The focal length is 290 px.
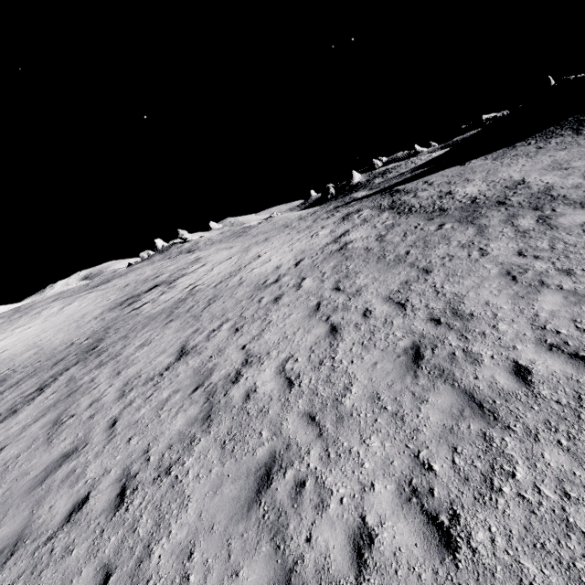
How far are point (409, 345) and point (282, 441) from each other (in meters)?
3.73

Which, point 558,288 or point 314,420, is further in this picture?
point 558,288

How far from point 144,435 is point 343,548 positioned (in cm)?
551

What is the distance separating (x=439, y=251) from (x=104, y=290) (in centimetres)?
2433

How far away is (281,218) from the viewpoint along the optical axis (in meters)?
40.3

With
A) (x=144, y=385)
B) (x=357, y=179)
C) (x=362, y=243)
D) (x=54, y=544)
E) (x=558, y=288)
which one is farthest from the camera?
(x=357, y=179)

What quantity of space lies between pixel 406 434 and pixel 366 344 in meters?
2.81

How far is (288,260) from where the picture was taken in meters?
16.6

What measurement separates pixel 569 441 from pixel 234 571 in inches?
204

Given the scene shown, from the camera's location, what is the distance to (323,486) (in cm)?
480

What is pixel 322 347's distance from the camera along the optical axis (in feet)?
26.9

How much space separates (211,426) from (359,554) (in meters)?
4.10

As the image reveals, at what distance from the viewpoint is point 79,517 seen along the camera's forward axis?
19.0 feet

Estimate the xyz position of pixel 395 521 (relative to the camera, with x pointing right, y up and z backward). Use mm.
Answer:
(1430, -3183, -4066)

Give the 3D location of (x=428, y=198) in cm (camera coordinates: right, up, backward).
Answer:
(872, 602, -1880)

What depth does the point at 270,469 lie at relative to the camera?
17.7ft

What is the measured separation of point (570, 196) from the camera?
11.6 meters

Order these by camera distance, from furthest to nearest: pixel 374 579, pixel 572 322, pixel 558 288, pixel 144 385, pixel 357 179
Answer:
pixel 357 179, pixel 144 385, pixel 558 288, pixel 572 322, pixel 374 579

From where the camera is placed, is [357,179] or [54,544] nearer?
[54,544]

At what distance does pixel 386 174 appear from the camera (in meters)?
58.2

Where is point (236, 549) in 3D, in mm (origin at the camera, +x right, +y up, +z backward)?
(-844, -3862, -4391)

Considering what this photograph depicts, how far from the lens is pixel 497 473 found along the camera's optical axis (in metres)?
4.18

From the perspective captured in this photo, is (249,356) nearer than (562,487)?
No
